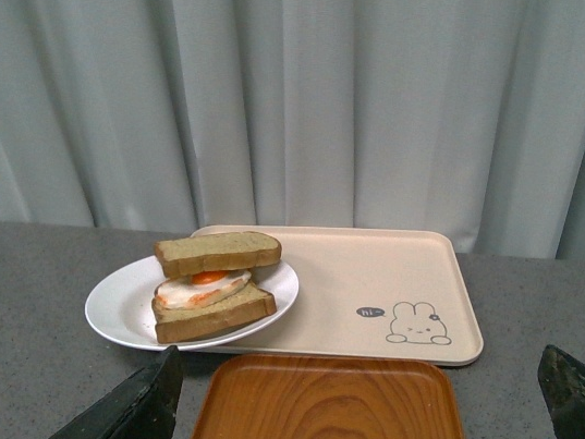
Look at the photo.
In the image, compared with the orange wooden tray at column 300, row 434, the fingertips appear higher.
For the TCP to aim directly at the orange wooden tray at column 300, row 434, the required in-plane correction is 2.3 cm left and 24.1 cm down.
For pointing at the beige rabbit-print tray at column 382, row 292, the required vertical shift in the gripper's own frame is down.
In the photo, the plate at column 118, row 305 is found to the left of the gripper.
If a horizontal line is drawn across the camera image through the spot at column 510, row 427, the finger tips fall above it.
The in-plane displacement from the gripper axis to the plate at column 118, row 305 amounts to 23.0 cm left and 21.6 cm down.
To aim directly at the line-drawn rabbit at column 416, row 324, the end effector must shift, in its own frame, down.
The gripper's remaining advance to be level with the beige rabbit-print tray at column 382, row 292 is 36.7 cm.
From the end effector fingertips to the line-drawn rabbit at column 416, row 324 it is 39.9 cm.
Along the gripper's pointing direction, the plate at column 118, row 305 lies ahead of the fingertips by 31.3 cm.
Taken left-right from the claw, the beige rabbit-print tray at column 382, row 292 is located 7.2 cm right.
